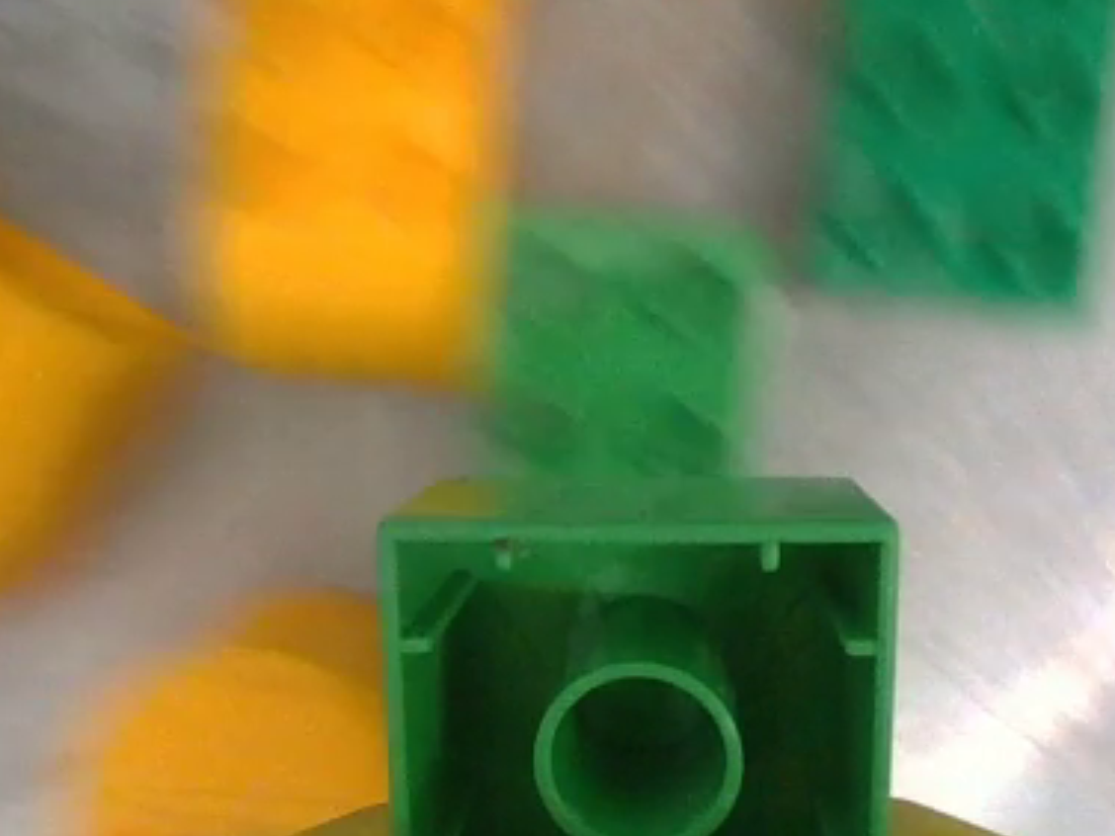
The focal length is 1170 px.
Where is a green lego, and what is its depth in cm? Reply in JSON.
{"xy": [644, 662], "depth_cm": 7.1}
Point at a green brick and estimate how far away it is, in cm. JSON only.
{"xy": [624, 336], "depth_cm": 12.9}
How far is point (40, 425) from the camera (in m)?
0.122
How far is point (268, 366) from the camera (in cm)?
14.2
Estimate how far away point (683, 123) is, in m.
0.147
